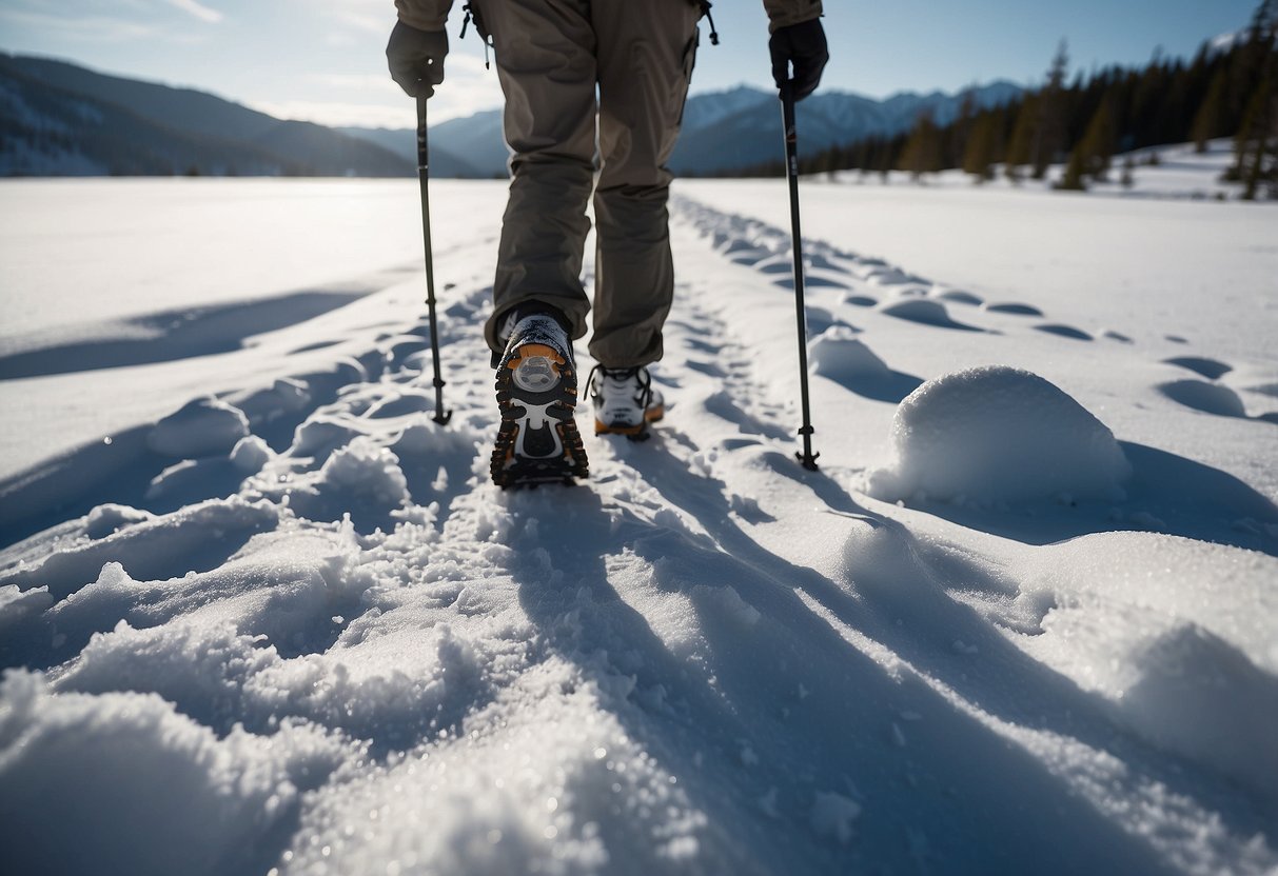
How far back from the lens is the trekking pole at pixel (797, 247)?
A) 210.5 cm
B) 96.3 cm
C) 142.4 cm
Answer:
C)
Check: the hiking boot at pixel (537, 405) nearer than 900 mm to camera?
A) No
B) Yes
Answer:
A)
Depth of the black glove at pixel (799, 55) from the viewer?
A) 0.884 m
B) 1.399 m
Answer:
B)
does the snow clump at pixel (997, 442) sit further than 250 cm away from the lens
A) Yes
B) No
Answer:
B)
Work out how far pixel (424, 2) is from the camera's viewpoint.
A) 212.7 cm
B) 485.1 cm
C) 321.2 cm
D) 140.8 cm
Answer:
D)
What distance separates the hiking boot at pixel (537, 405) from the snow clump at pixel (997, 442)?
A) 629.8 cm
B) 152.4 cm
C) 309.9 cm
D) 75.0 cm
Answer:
D)
